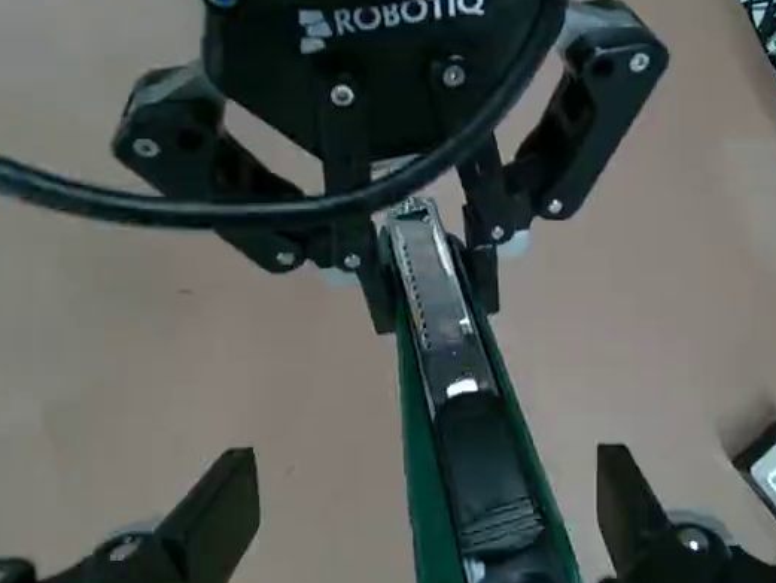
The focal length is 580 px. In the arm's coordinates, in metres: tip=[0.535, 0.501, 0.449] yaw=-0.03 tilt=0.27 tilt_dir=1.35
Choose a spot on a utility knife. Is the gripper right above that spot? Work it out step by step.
Utility knife: pixel (459, 439)
Going straight down, the gripper lands at: (432, 449)
Error right in the picture ≈ 0.006 m
Error up in the picture ≈ 0.008 m
Picture right, in the arm's axes = (cos(yaw), sin(yaw)) = (cos(-0.03), sin(-0.03)) = (1.000, -0.030)
Picture up, in the arm's axes = (-sin(yaw), cos(yaw)) = (0.030, 1.000)
Move = error right × picture right + error up × picture up = 0.006 × (1.000, -0.030) + 0.008 × (0.030, 1.000) = (0.006, 0.008) m
Goal = tip + move = (0.535, 0.501) + (0.006, 0.008) = (0.541, 0.509) m
Distance to move = √(0.006² + 0.008²) = 0.010 m
Lined up (within 0.02 m)? 0.010 < 0.02, so yes
